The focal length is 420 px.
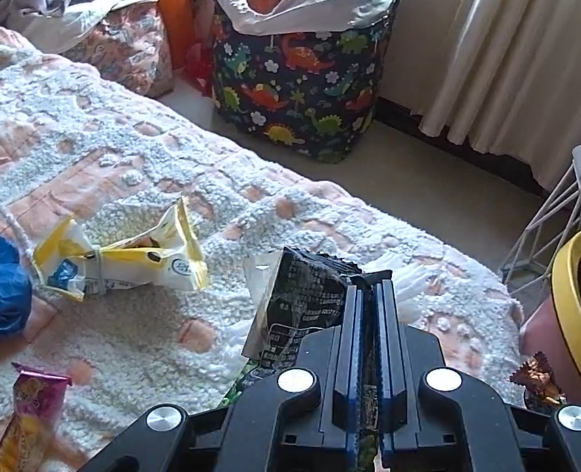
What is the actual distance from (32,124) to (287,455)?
37.0 cm

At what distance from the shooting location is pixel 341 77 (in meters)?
1.030

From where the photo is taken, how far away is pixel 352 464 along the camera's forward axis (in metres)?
0.068

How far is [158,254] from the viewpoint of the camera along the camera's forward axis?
23.1 cm

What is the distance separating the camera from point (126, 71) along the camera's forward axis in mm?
1152

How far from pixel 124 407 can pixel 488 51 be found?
4.018ft

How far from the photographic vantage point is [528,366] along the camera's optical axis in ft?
0.509

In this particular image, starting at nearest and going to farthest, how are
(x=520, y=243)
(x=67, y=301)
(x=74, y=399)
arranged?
1. (x=74, y=399)
2. (x=67, y=301)
3. (x=520, y=243)

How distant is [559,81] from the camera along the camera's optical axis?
1.035m

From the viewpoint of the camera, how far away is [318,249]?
303 millimetres

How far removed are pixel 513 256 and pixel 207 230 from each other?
3.519 feet

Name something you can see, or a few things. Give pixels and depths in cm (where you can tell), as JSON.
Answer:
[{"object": "yellow wrapper", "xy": [125, 254], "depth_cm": 22.9}, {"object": "dinosaur-print laundry bag", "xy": [303, 80], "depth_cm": 103.7}, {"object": "dark green snack wrapper", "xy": [307, 308], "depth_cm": 12.6}, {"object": "bin", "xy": [571, 298], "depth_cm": 25.3}, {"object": "pink wrapper", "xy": [20, 424]}]

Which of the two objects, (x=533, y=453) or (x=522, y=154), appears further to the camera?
(x=522, y=154)

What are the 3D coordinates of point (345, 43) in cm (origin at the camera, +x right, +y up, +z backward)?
(12.7, 47.7, -95.9)

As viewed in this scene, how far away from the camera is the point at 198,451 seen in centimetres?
7.1

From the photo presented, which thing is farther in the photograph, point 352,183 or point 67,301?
point 352,183

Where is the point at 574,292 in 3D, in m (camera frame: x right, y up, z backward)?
(0.204, -0.046, -0.254)

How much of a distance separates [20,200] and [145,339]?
0.147 meters
